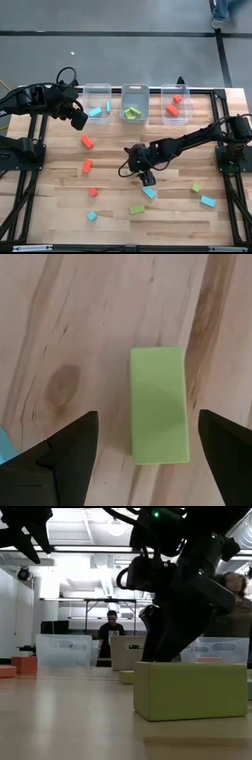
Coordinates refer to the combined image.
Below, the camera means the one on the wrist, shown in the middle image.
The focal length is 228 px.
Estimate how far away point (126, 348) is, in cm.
13.9
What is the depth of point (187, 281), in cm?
14.4
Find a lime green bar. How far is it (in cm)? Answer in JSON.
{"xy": [159, 405], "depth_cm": 11.9}
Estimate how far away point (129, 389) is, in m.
0.127
